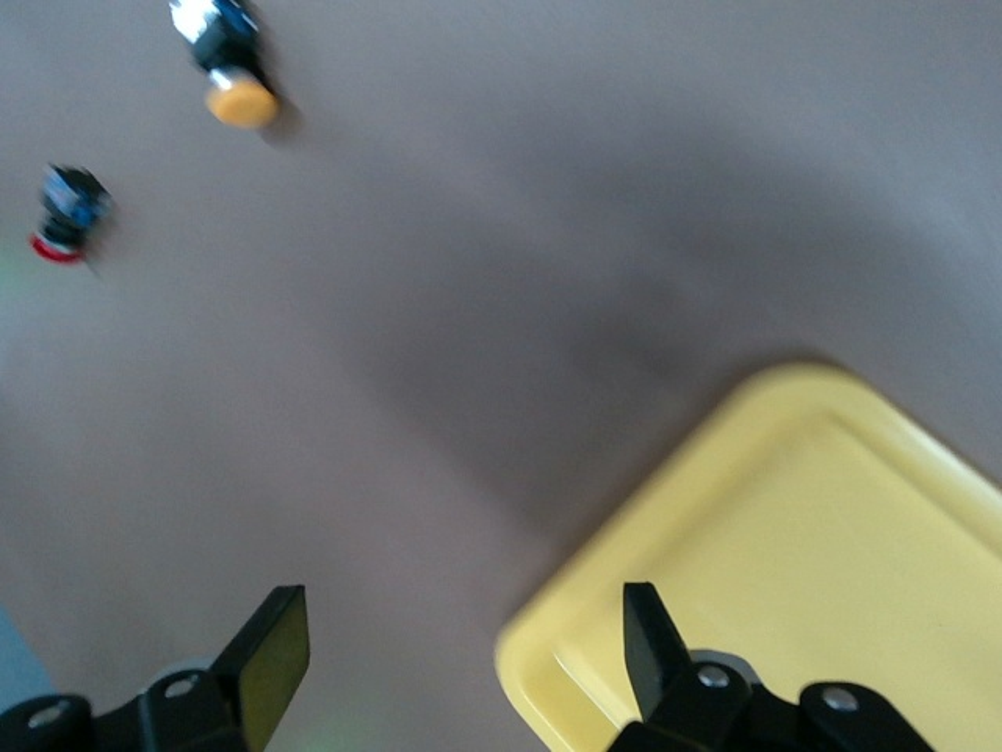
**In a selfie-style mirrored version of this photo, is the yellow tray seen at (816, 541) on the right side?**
no

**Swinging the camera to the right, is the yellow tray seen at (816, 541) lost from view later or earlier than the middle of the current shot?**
later

